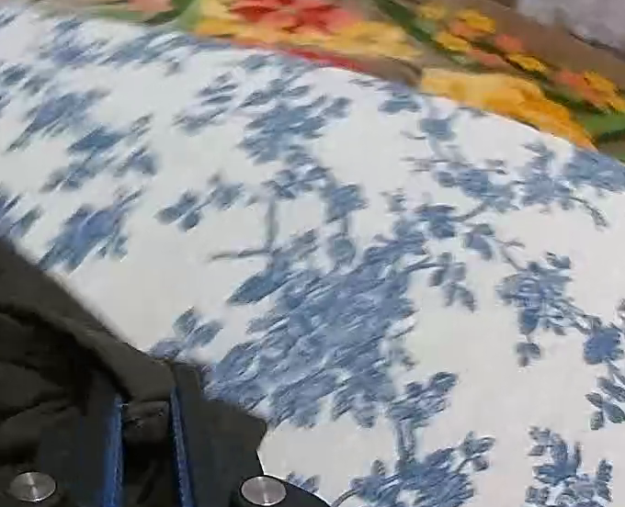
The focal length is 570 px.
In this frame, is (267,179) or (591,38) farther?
(591,38)

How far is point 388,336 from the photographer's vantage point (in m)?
0.186

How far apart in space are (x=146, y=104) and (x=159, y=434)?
0.602 feet

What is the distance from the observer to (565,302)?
0.208 m

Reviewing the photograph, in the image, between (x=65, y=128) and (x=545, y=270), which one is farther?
(x=65, y=128)

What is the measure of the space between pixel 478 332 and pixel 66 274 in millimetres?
146

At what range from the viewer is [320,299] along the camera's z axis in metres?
0.193

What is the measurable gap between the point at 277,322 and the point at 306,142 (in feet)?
0.326

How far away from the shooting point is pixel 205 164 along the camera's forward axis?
0.232m

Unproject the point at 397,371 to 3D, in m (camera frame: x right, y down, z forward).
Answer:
(0.028, 0.037, 0.178)

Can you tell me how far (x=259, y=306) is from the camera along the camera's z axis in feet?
0.615

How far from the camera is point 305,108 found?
0.889 ft

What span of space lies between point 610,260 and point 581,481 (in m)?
0.106

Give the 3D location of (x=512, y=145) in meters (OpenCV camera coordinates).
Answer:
(0.104, -0.052, 0.273)

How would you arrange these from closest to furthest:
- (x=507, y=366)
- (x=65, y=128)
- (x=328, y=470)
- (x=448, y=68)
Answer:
1. (x=328, y=470)
2. (x=507, y=366)
3. (x=65, y=128)
4. (x=448, y=68)

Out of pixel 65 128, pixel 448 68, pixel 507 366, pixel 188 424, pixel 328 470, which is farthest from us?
pixel 448 68

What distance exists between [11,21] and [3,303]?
0.268 m

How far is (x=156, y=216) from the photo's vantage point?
208mm

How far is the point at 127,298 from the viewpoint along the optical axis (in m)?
0.180

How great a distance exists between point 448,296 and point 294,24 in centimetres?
89.5

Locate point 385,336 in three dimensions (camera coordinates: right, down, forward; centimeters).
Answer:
(2.5, 2.7, 18.6)

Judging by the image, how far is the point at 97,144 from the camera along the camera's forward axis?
233 mm
